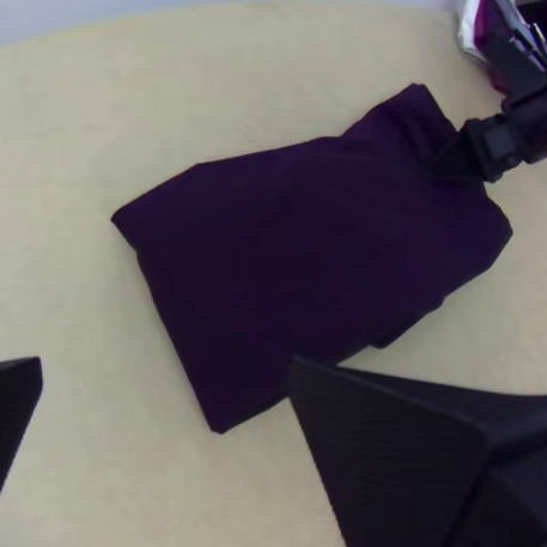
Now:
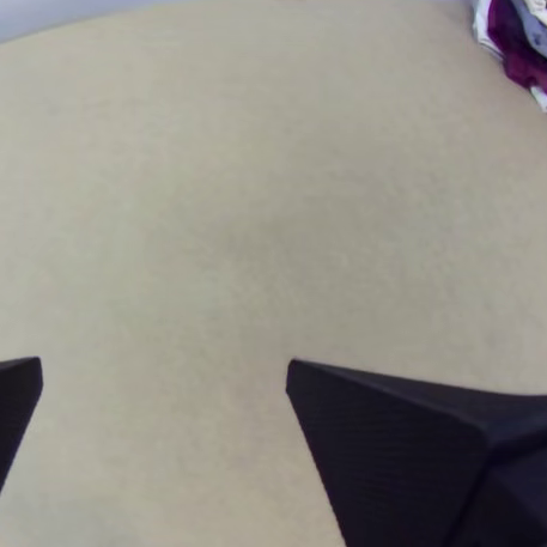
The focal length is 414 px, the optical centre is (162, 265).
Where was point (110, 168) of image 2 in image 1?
[74, 196]
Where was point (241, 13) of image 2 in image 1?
[216, 23]
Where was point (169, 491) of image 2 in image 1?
[143, 540]
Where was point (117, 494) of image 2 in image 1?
[90, 544]
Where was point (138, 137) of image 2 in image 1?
[104, 161]
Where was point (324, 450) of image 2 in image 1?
on the gripper
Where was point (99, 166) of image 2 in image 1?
[63, 195]
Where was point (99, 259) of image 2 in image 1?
[63, 297]
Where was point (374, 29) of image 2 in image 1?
[357, 38]
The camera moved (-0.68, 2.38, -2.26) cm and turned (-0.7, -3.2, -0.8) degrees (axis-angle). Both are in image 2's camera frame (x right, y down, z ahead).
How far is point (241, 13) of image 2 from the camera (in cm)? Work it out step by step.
In image 1: (216, 23)
Lens distortion: too large to triangulate
Depth by eye ~ 41.9 cm
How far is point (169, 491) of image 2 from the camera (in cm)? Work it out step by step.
In image 1: (143, 540)
Lens distortion: too large to triangulate
Depth by eye ~ 25.6 cm
